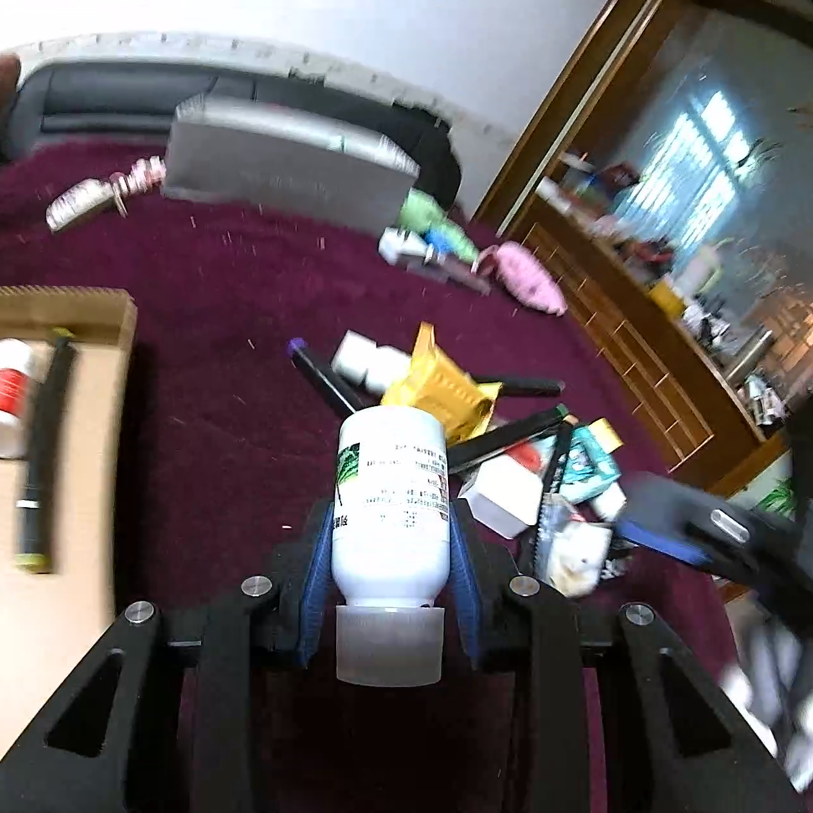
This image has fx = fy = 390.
Input: Using the maroon cloth at [225, 460] as the anchor, say whether the white bottle at [390, 533] is right or left of it in the image.
Output: Right.
Input: Moving the maroon cloth at [225, 460] so it sits at the white bottle at [390, 533]: farther from the camera, or closer to the camera?
Output: Closer.
Input: Can you confirm whether the white bottle at [390, 533] is wider than 1 centimeter? Write 1 for yes and 0 for no.
Output: 1
